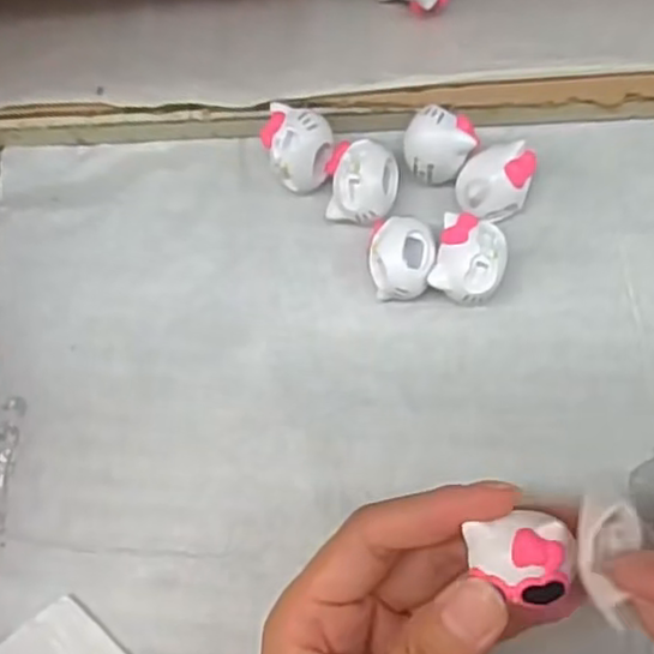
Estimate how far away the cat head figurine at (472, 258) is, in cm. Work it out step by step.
Opposite edges: (482, 219), (459, 303)
Actual size ≈ 2.7 cm
Size in pixels = √((482 - 459)² + (303 - 219)²) = 87 px
Focal length ≈ 820 px
Depth = focal length × actual size / size in pixels = 820 × 2.7 / 87 = 25.4 cm
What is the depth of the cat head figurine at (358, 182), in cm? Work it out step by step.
Opposite edges: (365, 138), (365, 226)
Actual size ≈ 2.8 cm
Size in pixels = 226 - 138 = 88 px
Depth = focal length × actual size / size in pixels = 820 × 2.8 / 88 = 26.1 cm
